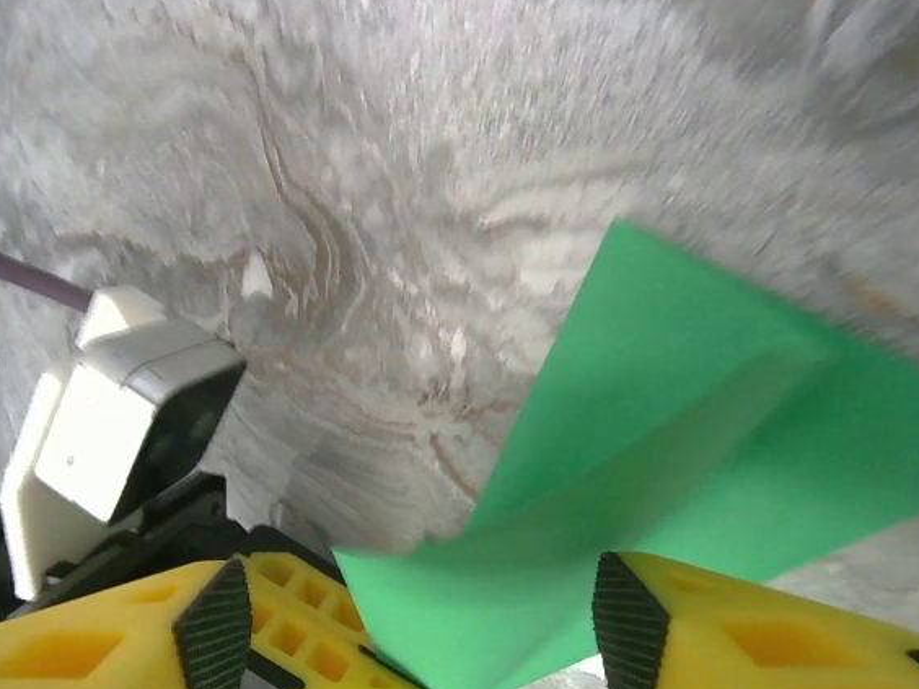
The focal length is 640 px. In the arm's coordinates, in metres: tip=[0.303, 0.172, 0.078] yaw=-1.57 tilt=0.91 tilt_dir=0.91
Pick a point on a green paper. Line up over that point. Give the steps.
Green paper: at (707, 427)
Where the gripper would land: (614, 523)
Offset right in the image ≈ 0.018 m
Offset up in the image ≈ 0.020 m
Image right, in the arm's axes = (cos(yaw), sin(yaw)) = (cos(-1.57), sin(-1.57)) = (0.001, -1.000)
Image up, in the arm's axes = (-sin(yaw), cos(yaw)) = (1.000, 0.001)
Move = offset right · image right + offset up · image up = 0.018 · (0.001, -1.000) + 0.020 · (1.000, 0.001) = (0.020, -0.018) m
Target = tip + move = (0.303, 0.172) + (0.020, -0.018) = (0.323, 0.154) m
Length of the move = √(0.020² + (-0.018)²) = 0.027 m
Lined up before the move (within 0.02 m)? 0.027 ≥ 0.02, so no
